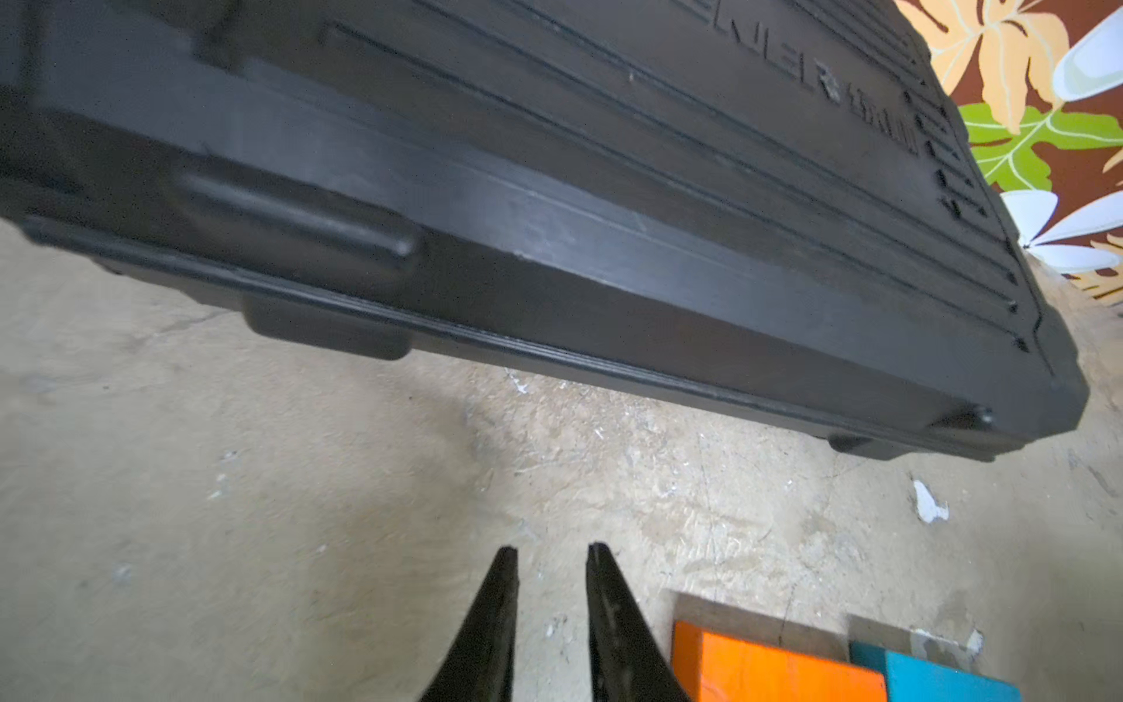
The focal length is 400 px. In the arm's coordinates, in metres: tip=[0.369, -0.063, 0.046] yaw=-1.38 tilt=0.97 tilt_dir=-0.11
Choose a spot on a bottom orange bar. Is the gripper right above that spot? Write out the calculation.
Bottom orange bar: pixel (727, 668)
Spot straight below the gripper: (512, 562)
Offset right in the image ≈ 0.070 m
Offset up in the image ≈ -0.030 m
Image right, in the arm's axes = (cos(yaw), sin(yaw)) = (cos(-1.38), sin(-1.38)) = (0.190, -0.982)
Image up, in the arm's axes = (-sin(yaw), cos(yaw)) = (0.982, 0.190)
Move = offset right × image right + offset up × image up = 0.070 × (0.190, -0.982) + (-0.030) × (0.982, 0.190) = (-0.016, -0.074) m
Target = tip + move = (0.369, -0.063) + (-0.016, -0.074) = (0.353, -0.137) m
Distance to move = √((-0.016)² + (-0.074)²) = 0.076 m
Lined up (within 0.02 m)? 0.076 ≥ 0.02, so no
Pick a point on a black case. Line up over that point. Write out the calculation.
Black case: pixel (676, 200)
Spot straight below the gripper: (512, 562)
Offset right in the image ≈ 0.013 m
Offset up in the image ≈ 0.076 m
Image right, in the arm's axes = (cos(yaw), sin(yaw)) = (cos(-1.38), sin(-1.38)) = (0.190, -0.982)
Image up, in the arm's axes = (-sin(yaw), cos(yaw)) = (0.982, 0.190)
Move = offset right × image right + offset up × image up = 0.013 × (0.190, -0.982) + 0.076 × (0.982, 0.190) = (0.077, 0.002) m
Target = tip + move = (0.369, -0.063) + (0.077, 0.002) = (0.446, -0.061) m
Distance to move = √(0.077² + 0.002²) = 0.077 m
Lined up before the move (within 0.02 m)? 0.077 ≥ 0.02, so no
